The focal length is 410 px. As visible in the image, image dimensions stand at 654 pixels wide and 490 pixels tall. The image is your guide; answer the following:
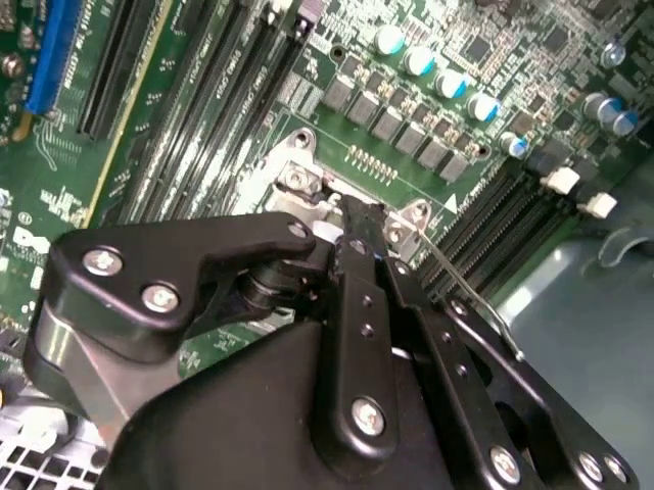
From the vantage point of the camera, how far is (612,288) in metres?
0.152

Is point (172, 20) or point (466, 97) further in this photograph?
point (466, 97)

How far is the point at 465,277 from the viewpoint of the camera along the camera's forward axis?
0.181 meters

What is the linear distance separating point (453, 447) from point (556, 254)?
0.137 m

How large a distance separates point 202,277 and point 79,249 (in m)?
0.024

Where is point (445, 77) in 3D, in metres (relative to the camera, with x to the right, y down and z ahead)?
(0.040, -0.056, 0.136)

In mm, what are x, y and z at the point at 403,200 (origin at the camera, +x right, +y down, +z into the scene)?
(31, -17, 164)

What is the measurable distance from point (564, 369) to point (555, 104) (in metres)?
0.100

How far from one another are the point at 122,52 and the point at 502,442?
0.494 ft

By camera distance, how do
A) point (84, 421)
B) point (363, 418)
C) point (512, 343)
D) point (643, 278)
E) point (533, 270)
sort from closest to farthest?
point (363, 418), point (512, 343), point (643, 278), point (533, 270), point (84, 421)

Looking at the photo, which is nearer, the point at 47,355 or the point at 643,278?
the point at 47,355

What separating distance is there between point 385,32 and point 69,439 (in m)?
0.285

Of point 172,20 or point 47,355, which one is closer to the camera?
point 47,355

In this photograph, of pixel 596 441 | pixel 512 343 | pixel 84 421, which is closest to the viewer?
pixel 596 441

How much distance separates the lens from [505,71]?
142 millimetres

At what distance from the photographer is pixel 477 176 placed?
16.0 cm

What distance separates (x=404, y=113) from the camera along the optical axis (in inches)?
5.78

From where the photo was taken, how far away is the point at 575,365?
151mm

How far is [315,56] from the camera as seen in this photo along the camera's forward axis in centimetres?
13.8

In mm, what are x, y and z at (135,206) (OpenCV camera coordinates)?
(-76, -14, 161)

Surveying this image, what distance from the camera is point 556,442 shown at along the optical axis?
0.280ft

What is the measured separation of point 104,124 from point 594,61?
6.83 inches

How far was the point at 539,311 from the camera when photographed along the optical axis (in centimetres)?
17.7
